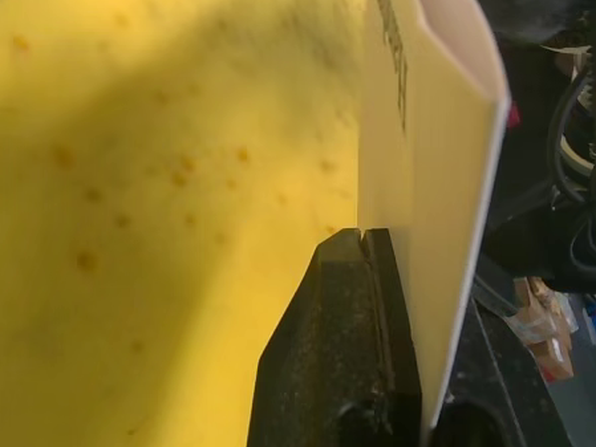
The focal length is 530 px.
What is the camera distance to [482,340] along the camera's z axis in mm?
64

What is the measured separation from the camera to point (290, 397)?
2.37 inches

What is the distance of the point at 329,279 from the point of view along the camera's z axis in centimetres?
7.3

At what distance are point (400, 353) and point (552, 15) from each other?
0.121 metres

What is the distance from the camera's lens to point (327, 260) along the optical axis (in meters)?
0.079

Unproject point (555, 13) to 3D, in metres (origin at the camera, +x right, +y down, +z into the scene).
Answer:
(0.071, -0.058, 0.137)

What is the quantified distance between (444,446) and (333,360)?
0.61 inches

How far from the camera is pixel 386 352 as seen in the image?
6.1 centimetres

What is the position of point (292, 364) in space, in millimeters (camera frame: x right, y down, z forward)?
(-1, 17, 63)

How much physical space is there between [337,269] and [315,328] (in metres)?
0.012

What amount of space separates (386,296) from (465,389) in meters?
0.015

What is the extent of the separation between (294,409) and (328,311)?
0.043 feet

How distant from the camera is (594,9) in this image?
13.9cm

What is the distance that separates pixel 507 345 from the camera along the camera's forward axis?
64 millimetres

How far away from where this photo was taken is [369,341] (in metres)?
0.063

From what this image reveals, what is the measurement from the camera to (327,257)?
81mm

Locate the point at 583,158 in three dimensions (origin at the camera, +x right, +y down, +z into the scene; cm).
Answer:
(15.5, -3.5, 27.2)
